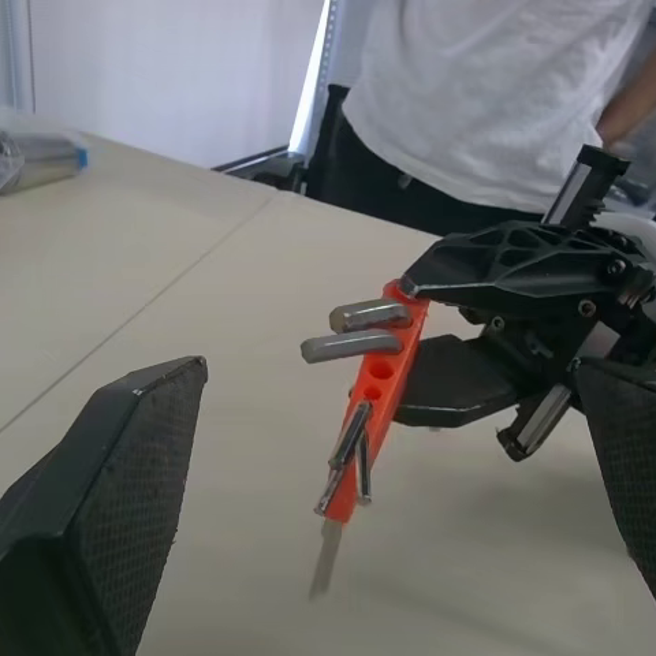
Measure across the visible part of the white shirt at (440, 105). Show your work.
Real span ≈ 37.9 cm
Opposite edges: (345, 105), (604, 105)
Apparent span = 604 - 345 = 259 px
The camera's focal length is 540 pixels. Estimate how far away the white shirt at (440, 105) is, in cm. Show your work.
Distance = focal length * real span / apparent span = 540 * 37.9 / 259 = 79.0 cm
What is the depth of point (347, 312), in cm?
12.3
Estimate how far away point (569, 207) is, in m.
0.182
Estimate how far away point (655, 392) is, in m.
0.078
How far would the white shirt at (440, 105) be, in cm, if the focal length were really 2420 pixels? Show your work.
Distance = focal length * real span / apparent span = 2420 * 37.9 / 259 = 354.1 cm
